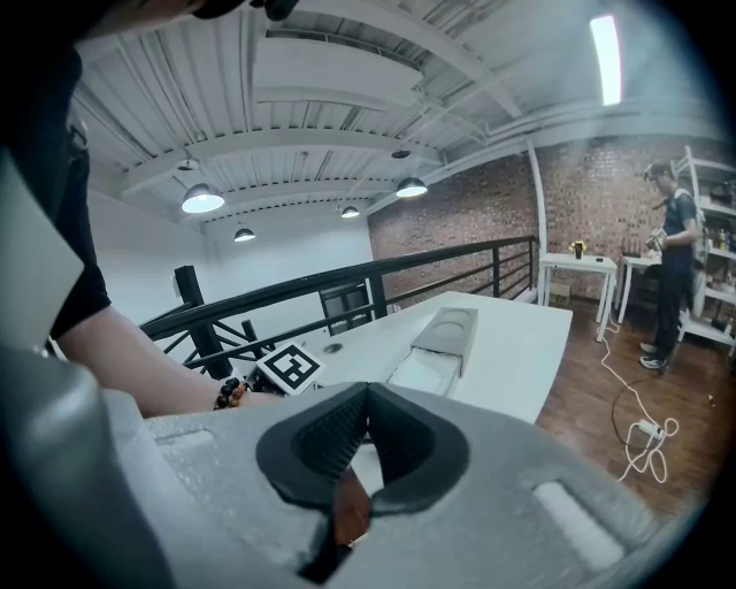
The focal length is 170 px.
Give the pixel coordinates of any box.
column 454, row 324

Which one is more distant from the lens: the spot at pixel column 378, row 151 or the spot at pixel column 308, row 211?
The spot at pixel column 308, row 211

